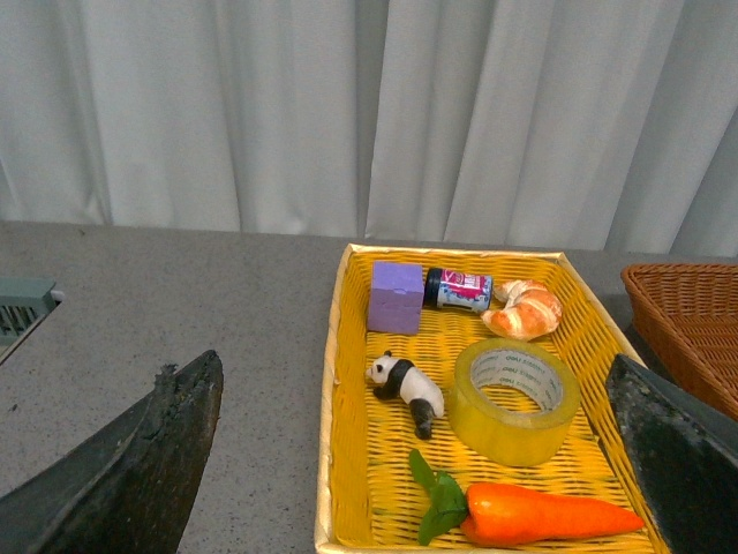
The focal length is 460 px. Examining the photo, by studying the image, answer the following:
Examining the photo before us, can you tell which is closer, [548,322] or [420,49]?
[548,322]

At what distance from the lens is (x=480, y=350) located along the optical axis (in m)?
0.444

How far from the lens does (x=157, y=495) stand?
0.244 ft

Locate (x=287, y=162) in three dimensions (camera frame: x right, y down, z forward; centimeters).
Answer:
(-11.9, -17.8, 67.5)

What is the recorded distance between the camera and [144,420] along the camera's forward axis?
0.243 ft

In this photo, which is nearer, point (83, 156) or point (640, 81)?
point (640, 81)

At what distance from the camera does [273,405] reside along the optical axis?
0.444 metres

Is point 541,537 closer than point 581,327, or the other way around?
point 541,537

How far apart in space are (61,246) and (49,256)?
3.0 cm

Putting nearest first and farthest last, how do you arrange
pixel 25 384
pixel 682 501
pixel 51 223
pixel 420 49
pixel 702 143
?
pixel 682 501
pixel 25 384
pixel 420 49
pixel 702 143
pixel 51 223

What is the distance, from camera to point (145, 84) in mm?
611

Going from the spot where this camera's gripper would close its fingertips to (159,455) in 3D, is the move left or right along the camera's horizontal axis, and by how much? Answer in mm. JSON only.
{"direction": "left", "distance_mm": 44}

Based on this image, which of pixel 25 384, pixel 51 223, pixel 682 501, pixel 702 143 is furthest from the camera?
pixel 51 223

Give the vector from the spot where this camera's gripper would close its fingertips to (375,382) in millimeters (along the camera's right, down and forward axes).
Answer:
(-4, 81, 363)

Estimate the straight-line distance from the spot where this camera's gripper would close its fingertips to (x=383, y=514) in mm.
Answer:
292

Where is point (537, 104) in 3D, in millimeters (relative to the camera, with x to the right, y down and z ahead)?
(233, -247, 630)

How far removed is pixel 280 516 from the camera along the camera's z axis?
355mm

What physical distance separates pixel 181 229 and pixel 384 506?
0.555 meters

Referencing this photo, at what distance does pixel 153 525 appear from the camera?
7.4 centimetres

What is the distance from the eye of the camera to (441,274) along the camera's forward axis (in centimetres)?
55.9

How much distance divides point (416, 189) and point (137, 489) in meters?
0.652

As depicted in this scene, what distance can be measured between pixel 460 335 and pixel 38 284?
0.535 meters

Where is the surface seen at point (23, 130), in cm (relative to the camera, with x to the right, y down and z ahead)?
(-48.8, -21.6, 64.4)

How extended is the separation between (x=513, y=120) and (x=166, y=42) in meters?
0.464

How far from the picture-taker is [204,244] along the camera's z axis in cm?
69.4

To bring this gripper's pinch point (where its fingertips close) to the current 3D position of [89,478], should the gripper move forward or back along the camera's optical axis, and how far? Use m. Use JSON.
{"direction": "back", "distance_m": 0.039}

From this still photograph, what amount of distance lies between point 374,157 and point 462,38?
0.187 metres
